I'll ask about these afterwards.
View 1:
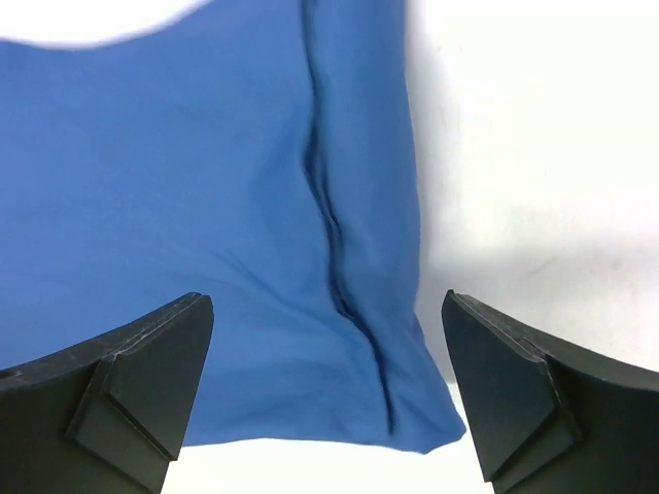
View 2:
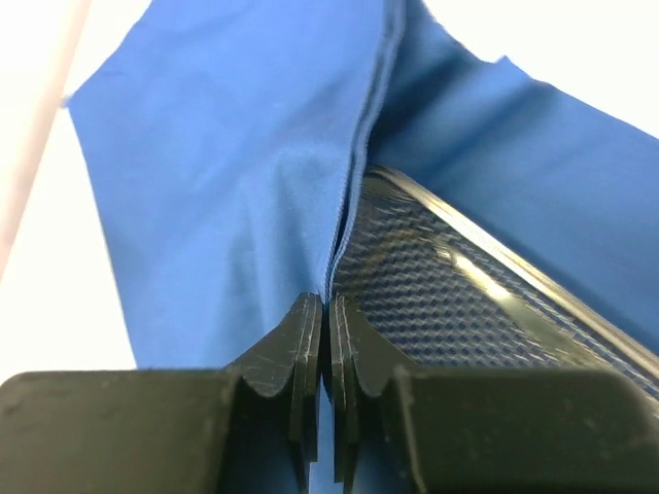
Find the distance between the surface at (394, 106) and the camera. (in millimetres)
251
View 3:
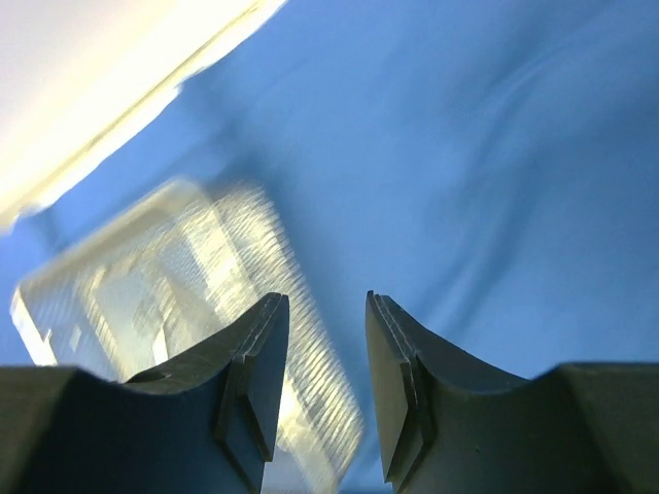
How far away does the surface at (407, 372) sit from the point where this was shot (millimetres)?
79
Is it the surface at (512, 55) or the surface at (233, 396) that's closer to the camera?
surface at (233, 396)
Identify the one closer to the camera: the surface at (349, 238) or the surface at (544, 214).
surface at (544, 214)
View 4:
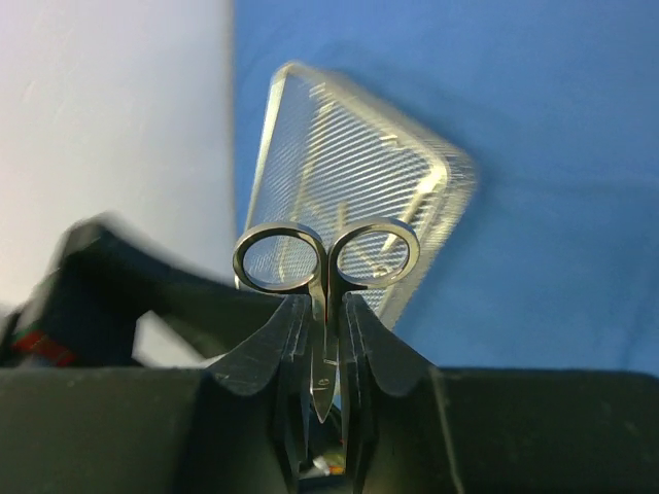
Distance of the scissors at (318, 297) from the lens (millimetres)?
144
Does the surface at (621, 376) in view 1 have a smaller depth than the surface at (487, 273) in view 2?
yes
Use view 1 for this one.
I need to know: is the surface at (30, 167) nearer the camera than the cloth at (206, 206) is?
no
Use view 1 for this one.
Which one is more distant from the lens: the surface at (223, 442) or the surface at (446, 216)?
surface at (446, 216)
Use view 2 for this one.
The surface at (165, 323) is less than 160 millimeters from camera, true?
no
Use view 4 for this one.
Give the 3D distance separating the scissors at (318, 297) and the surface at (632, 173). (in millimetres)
261
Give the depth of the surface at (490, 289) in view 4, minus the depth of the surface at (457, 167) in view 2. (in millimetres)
137
